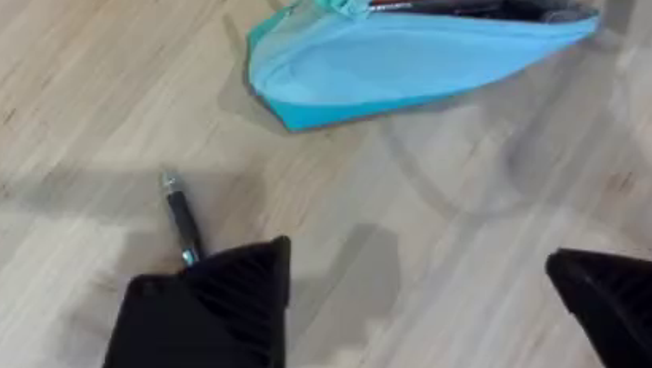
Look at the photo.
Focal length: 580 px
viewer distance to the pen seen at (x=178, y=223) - 372 mm
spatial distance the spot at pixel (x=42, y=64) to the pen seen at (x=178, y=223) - 134 mm
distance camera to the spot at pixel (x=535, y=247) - 459 mm
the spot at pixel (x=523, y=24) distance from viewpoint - 362 mm
